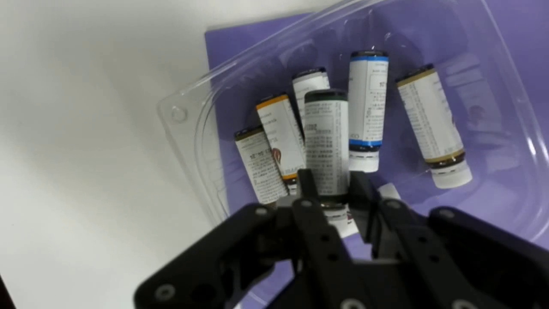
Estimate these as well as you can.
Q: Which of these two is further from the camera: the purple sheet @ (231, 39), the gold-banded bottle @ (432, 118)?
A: purple sheet
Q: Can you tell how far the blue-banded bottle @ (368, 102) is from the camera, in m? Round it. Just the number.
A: 0.20
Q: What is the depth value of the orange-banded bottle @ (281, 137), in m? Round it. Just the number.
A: 0.21
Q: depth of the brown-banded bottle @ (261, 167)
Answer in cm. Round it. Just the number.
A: 22
